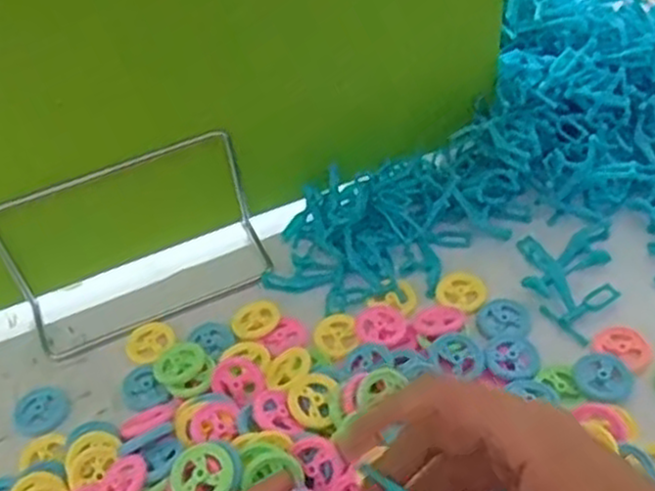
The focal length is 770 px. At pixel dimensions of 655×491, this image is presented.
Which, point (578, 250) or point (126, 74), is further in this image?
point (126, 74)

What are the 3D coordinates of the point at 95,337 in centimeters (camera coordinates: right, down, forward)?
(-14.2, 5.7, 47.1)

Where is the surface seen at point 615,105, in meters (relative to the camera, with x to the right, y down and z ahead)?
(0.188, -0.092, 0.506)

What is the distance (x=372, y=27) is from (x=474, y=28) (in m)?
0.065

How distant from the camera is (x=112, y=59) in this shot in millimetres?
535

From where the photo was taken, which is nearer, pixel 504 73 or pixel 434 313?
pixel 434 313

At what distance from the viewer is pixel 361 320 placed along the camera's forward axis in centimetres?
44.9

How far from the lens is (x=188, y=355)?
1.434ft

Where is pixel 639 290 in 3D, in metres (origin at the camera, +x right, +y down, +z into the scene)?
(0.183, 0.026, 0.453)

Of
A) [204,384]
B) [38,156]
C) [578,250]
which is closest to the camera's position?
[204,384]

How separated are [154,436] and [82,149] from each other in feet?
0.785

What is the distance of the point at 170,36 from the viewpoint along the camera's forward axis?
1.746ft

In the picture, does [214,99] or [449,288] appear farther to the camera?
[214,99]

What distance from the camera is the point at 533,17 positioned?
544 mm

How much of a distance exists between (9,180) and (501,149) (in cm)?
33.3

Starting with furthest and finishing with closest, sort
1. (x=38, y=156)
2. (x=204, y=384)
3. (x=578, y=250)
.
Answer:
(x=38, y=156)
(x=578, y=250)
(x=204, y=384)

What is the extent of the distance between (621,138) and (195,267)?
0.967 feet

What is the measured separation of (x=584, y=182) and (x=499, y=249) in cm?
7.1

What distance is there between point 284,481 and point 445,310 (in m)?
0.198

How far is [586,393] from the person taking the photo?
405mm

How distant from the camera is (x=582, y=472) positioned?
252 millimetres

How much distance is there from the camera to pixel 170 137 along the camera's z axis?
549 millimetres

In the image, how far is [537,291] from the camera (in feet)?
1.483
